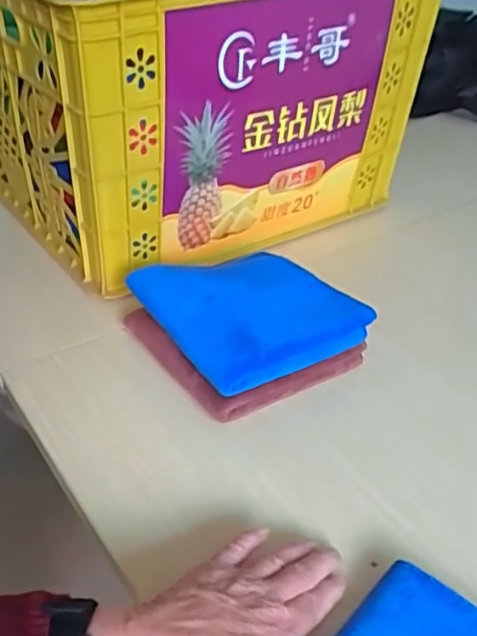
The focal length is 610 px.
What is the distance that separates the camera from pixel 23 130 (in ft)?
2.43

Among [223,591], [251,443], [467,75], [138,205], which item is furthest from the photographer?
[467,75]

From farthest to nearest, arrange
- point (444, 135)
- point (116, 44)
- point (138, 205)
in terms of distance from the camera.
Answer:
point (444, 135)
point (138, 205)
point (116, 44)

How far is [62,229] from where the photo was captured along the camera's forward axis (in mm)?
742

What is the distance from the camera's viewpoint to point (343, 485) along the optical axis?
47.2 centimetres

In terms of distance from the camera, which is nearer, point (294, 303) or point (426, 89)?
point (294, 303)

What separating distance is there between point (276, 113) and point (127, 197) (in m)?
0.20

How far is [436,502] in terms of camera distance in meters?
0.47

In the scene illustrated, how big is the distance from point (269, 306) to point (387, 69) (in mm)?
400

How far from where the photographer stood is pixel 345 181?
860mm

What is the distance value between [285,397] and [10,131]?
50.7 cm

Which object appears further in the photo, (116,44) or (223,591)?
(116,44)

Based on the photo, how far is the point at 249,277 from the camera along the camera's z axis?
61.8 cm

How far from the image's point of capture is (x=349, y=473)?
482 mm

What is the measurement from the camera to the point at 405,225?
899 millimetres

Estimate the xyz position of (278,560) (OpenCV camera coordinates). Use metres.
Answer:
(0.025, 0.159, 0.384)

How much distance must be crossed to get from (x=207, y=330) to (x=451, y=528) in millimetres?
252

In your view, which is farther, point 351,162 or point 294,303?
point 351,162

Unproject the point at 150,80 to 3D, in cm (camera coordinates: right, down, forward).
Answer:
(-8.8, -22.2, 60.3)

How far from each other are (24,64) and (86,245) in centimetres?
19.7

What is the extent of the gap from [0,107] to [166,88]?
0.956ft

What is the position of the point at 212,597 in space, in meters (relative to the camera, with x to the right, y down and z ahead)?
(-0.015, 0.162, 0.335)

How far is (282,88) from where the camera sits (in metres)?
0.70
